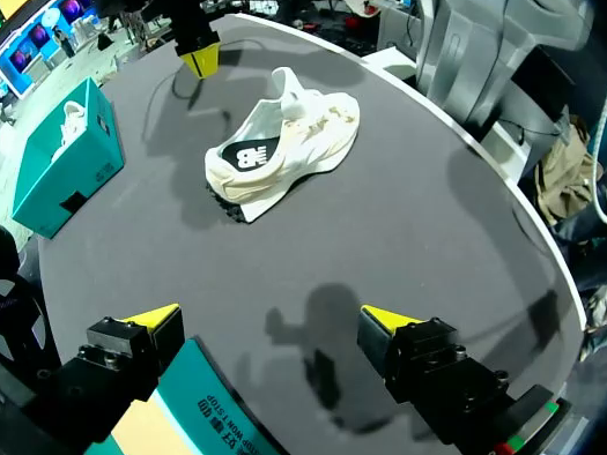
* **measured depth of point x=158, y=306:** 316 mm
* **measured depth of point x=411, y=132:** 422 mm
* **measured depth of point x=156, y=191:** 393 mm
